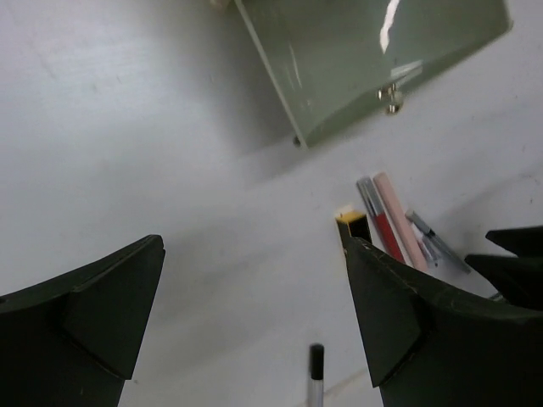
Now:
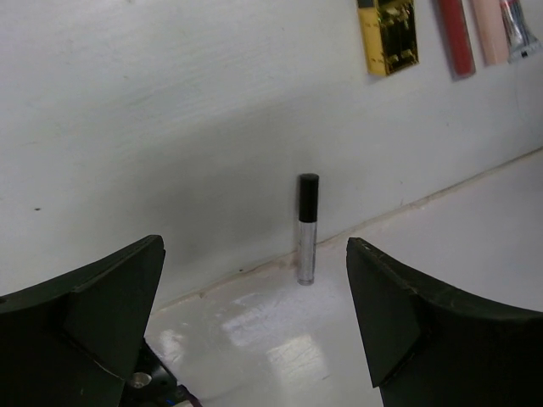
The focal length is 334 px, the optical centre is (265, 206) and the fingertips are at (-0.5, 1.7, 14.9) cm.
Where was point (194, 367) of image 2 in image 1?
out of view
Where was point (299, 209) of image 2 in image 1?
[311, 371]
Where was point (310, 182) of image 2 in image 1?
[318, 350]
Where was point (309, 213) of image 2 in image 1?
[319, 373]
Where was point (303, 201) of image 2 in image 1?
[314, 364]
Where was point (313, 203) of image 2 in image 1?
[321, 365]
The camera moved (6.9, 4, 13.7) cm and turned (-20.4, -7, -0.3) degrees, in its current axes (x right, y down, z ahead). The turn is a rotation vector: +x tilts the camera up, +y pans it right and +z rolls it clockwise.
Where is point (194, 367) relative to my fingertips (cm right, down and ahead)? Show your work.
Match in image 1: out of view, so can't triangulate
Depth ≈ 30.5 cm
Right of the camera = (x − centre x) × depth / focal length = (194 − 265) × 30.5 / 334 = -6.5 cm
Down from the camera = (y − centre y) × depth / focal length = (367 − 206) × 30.5 / 334 = 14.7 cm
Offset = (right, down, depth) − fingertips = (-6.5, 14.7, 30.5) − (-0.5, 1.7, 14.9) = (-6.0, 13.0, 15.6) cm
Is that point where the fingertips would close? no
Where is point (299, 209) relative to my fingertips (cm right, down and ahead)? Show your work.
Match in image 1: (311, 371)
Lens distortion: small
With the camera's turn undone = (311, 371) rotated by (20.4, 7, 0.3) degrees = (347, 243)
Shift in x = 347 − 299 = 48 px
Pixels from centre = 347 − 265 = 82 px
Depth = (focal length × move right − pixels from centre × move ahead) / shift = (334 × 6.9 − 82 × 13.7) / 48 = (2304.6 − 1123.4) / 48 = 1181.2 / 48 = 24.6 cm
Right of the camera = (x − centre x) × depth / focal length = (299 − 265) × 24.6 / 334 = 2.5 cm
Down from the camera = (y − centre y) × depth / focal length = (209 − 206) × 24.6 / 334 = 0.2 cm
Offset = (right, down, depth) − fingertips = (2.5, 0.2, 24.6) − (-0.5, 1.7, 14.9) = (3.0, -1.5, 9.7) cm
Is that point where the fingertips would close? no
